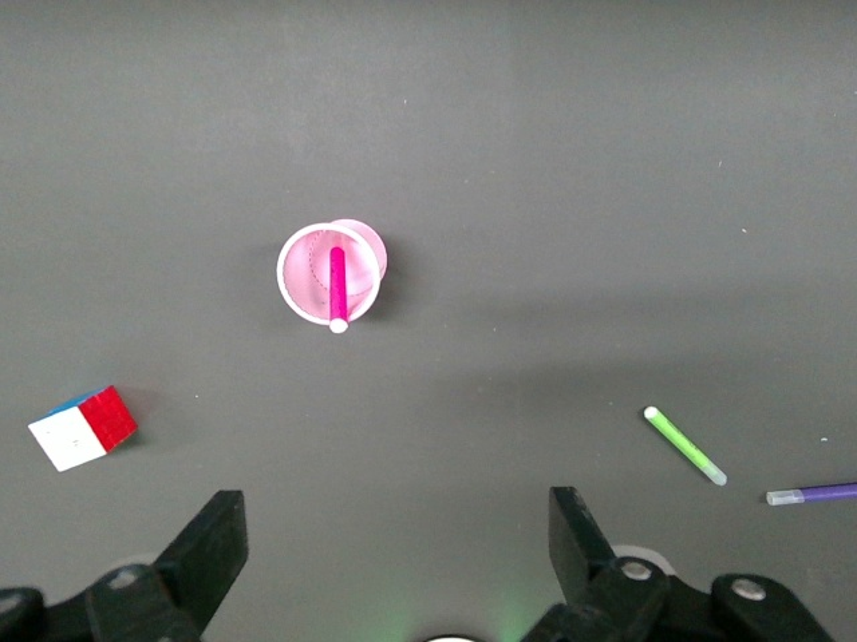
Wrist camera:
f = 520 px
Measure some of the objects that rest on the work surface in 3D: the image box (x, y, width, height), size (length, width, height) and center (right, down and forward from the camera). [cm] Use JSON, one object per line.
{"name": "toy cube", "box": [29, 385, 108, 87], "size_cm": [6.8, 6.6, 6.1], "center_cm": [-37.5, 11.2, 57.1]}

